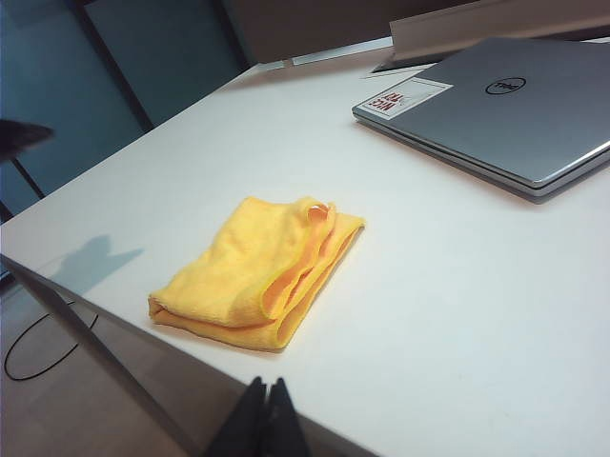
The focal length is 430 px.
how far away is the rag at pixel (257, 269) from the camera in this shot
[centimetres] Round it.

Seen from the camera, the rag at pixel (257, 269) lies at a depth of 35 centimetres.

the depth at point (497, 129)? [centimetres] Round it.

Looking through the camera, point (497, 129) is about 39 centimetres away.

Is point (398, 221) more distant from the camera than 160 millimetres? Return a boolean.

True

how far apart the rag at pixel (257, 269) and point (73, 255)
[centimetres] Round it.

Taking depth into account, the rag at pixel (257, 269) and point (73, 255) are 34 centimetres apart.

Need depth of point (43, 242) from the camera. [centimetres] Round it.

Measured from the camera, point (43, 242) is 65 centimetres away.

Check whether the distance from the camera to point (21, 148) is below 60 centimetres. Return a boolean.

True

